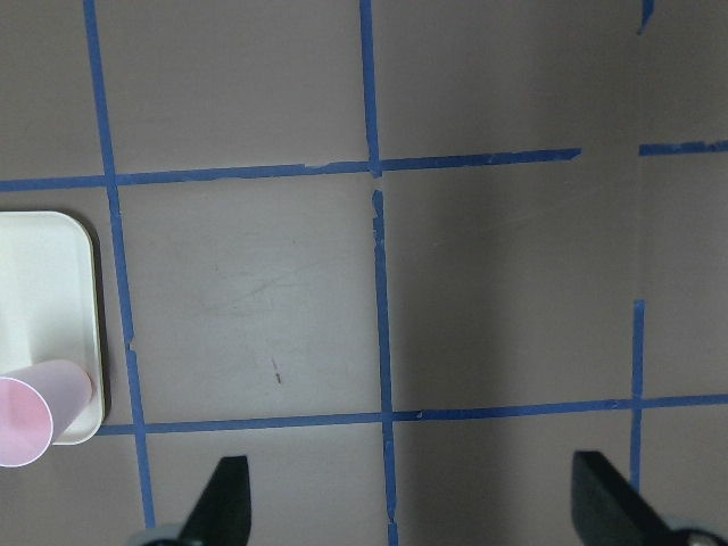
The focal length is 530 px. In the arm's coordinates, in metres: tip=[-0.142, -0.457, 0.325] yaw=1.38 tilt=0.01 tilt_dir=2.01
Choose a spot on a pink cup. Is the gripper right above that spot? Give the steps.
Pink cup: at (43, 395)
Where the gripper would land: (379, 298)
Error right in the picture ≈ -0.276 m
Error up in the picture ≈ -0.063 m
Picture right, in the arm's axes = (cos(yaw), sin(yaw)) = (cos(1.38), sin(1.38)) = (0.190, 0.982)
Picture up, in the arm's axes = (-sin(yaw), cos(yaw)) = (-0.982, 0.190)
Move = error right · picture right + error up · picture up = -0.276 · (0.190, 0.982) + (-0.063) · (-0.982, 0.190) = (0.009, -0.283) m
New position = tip + move = (-0.142, -0.457) + (0.009, -0.283) = (-0.133, -0.740) m
Distance to move = √(0.009² + (-0.283)²) = 0.283 m
Lined up (within 0.02 m)? 0.283 ≥ 0.02, so no
